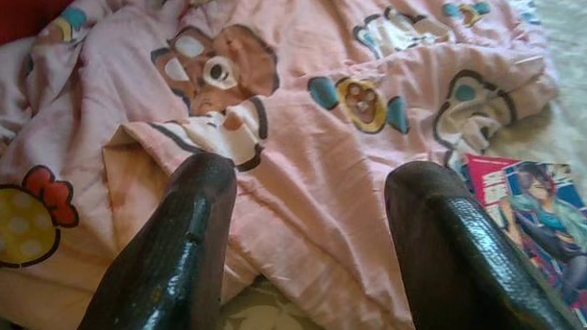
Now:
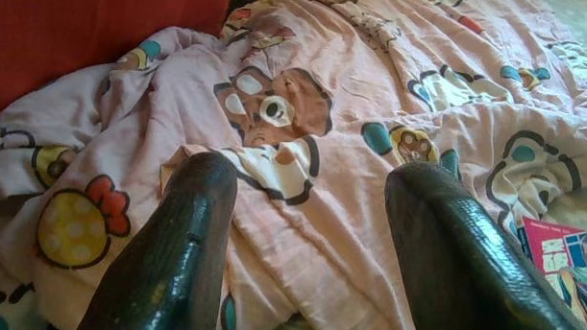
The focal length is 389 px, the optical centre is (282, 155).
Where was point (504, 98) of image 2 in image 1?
[447, 37]
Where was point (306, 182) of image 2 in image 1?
[257, 146]
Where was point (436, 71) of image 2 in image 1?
[380, 14]
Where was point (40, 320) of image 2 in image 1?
[0, 320]
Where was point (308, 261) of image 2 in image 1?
[266, 224]
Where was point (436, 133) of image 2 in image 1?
[382, 81]
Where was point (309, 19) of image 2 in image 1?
out of view
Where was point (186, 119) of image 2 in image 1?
[124, 93]
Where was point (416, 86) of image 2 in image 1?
[361, 32]
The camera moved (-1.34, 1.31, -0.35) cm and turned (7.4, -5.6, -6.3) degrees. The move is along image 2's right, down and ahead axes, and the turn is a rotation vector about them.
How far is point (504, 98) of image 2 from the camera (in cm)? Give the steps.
Same point in image 1: (447, 37)
Lens distortion: small
Without the rotation = (447, 37) rotated by (-7.4, 5.6, 6.3) degrees = (498, 107)
Shift in y = 107 - 98 = 9 px, too small to triangulate
Depth by eye ≈ 62.5 cm
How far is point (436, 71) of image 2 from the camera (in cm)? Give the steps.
Same point in image 1: (380, 14)
Lens distortion: small
Without the rotation = (380, 14) rotated by (-7.4, 5.6, 6.3) degrees = (429, 79)
Shift in y = 79 - 71 = 8 px, too small to triangulate
Depth by eye ≈ 67.8 cm
